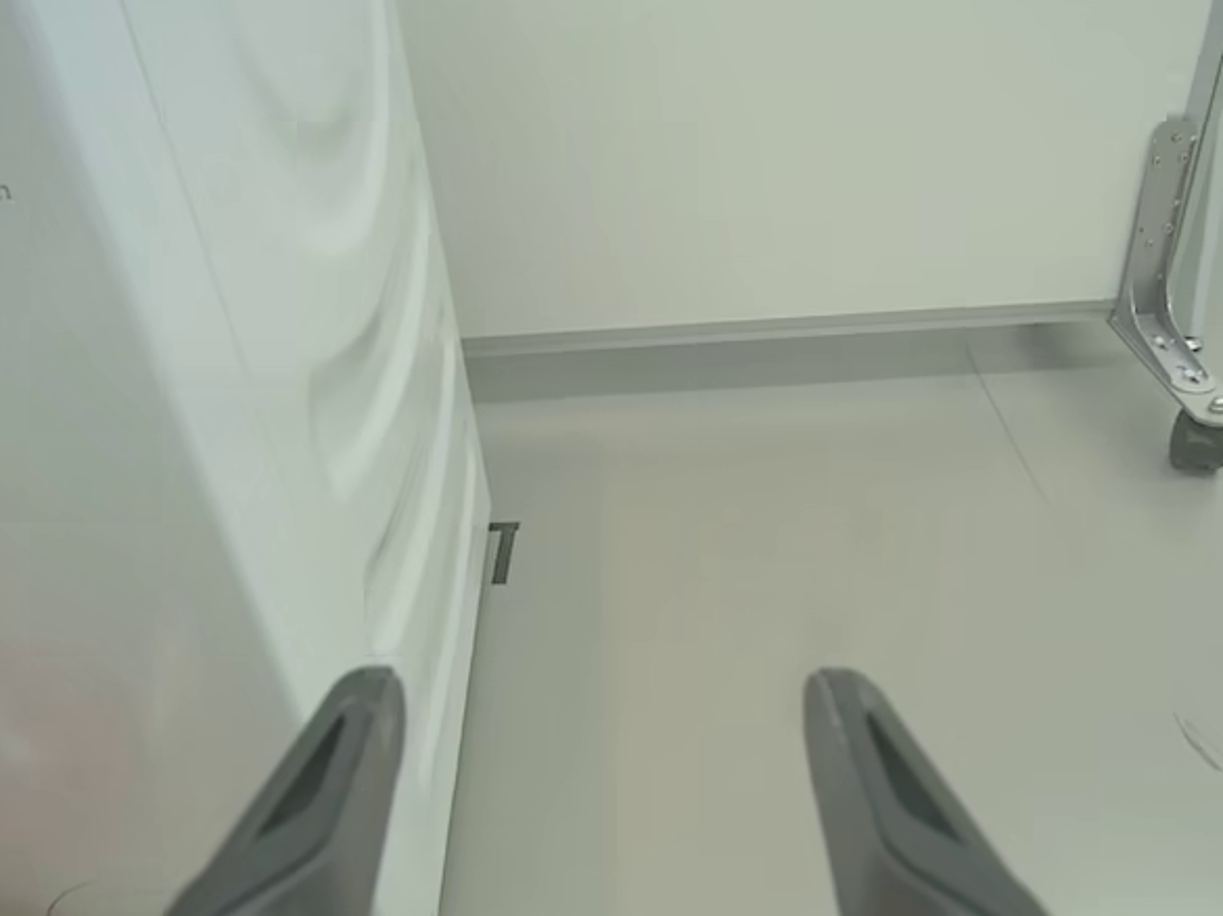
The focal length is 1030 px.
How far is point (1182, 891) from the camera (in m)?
0.54
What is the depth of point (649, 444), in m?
0.92
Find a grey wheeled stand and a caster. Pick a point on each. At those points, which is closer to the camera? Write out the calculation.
Grey wheeled stand: at (1144, 310), depth: about 88.3 cm
Caster: at (1201, 446), depth: about 79.4 cm
Compare the depths: 79.4 < 88.3
Answer: caster
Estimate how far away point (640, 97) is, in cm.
79.3
